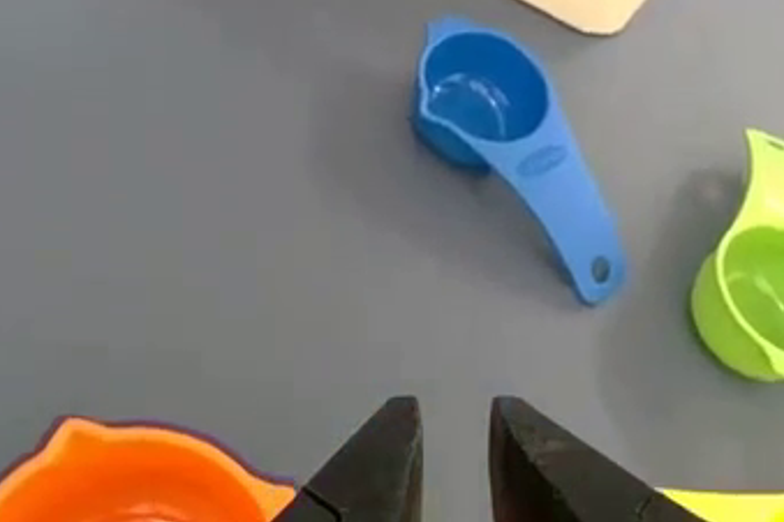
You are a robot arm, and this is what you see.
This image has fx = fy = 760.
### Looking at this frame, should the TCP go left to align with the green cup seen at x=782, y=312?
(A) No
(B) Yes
A

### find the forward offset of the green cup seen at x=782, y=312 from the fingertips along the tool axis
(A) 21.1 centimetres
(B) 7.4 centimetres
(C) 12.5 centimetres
A

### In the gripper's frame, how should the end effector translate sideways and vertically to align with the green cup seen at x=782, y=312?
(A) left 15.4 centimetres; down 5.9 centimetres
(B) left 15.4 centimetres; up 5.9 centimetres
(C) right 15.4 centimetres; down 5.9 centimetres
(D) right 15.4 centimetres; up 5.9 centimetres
C

